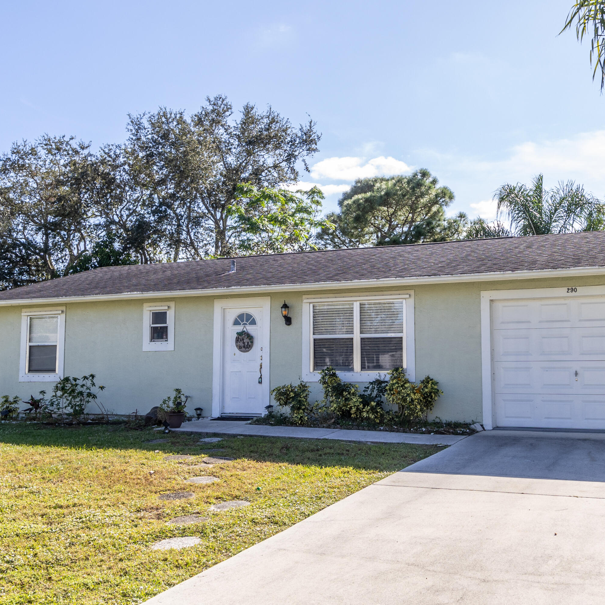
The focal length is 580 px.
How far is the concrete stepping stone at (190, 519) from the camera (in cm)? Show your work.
Edge pixels: (167, 523), (207, 517)
Actual span ≈ 33.5 cm
Span in pixels = √((207 - 167)² + (523 - 517)²) = 40 px
Depth = focal length · actual span / span in pixels = 580 · 33.5 / 40 = 485.8 cm
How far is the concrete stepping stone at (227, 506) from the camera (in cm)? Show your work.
Edge pixels: (209, 510), (249, 502)
Actual span ≈ 37.1 cm
Span in pixels = √((249 - 209)² + (510 - 502)²) = 41 px
Depth = focal length · actual span / span in pixels = 580 · 37.1 / 41 = 524.8 cm
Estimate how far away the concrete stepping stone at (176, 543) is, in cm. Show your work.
Edge pixels: (153, 544), (200, 541)
Actual span ≈ 34.1 cm
Span in pixels = √((200 - 153)² + (544 - 541)²) = 47 px
Depth = focal length · actual span / span in pixels = 580 · 34.1 / 47 = 420.8 cm
